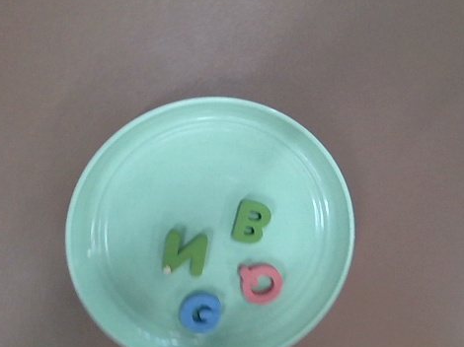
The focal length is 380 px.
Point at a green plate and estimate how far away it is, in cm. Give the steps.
Position in the image: (178, 168)
Edges: (66, 234), (353, 234)
Size in the image = 353 - 66 = 287 px
Real size ≈ 19.6 cm
Depth = focal length * real size / size in the image = 380 * 19.6 / 287 = 26.0 cm
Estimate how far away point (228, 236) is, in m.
0.289
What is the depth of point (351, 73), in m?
0.273
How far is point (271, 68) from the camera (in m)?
0.262
